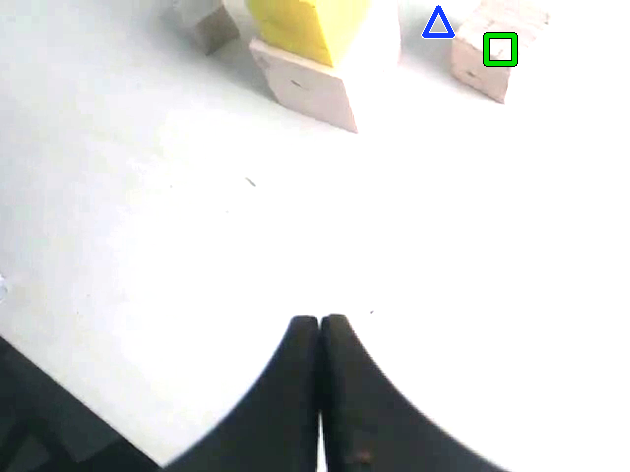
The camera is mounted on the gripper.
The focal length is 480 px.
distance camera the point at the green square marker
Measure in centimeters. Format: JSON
{"answer_cm": 33.9}
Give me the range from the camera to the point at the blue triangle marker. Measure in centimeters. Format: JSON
{"answer_cm": 41.7}
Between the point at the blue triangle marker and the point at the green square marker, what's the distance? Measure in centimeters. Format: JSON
{"answer_cm": 9.6}
